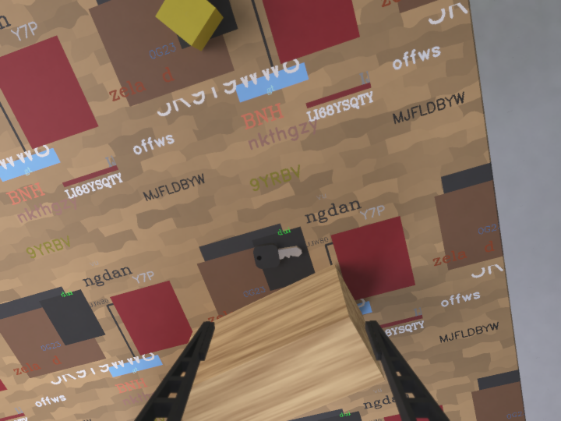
- Measure the straight-line distance from the cube @ column 191, row 19 to the block @ column 285, row 355. Report lengths in centimeters. Round it.
- ~21 cm
- Check which of the key @ column 273, row 254 and the block @ column 285, row 355 is farther from the camera.
- the key
- closer to camera: the point at column 273, row 368 or the point at column 106, row 178?
- the point at column 273, row 368
- Depth of the point at column 506, row 90 from the viewer in centimeters? Round it.
- ~85 cm
